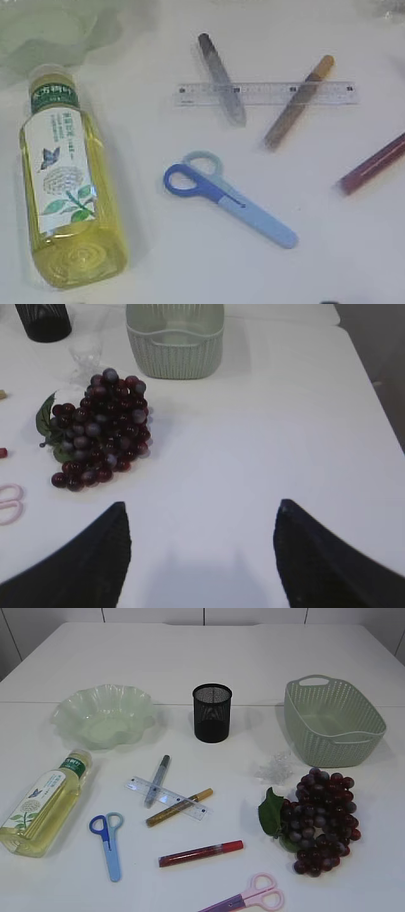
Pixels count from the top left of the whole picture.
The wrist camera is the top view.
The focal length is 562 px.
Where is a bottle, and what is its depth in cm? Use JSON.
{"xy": [66, 188], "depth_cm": 38.7}
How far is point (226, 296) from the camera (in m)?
0.396
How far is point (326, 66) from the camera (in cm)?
53.2
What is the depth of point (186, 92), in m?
0.517
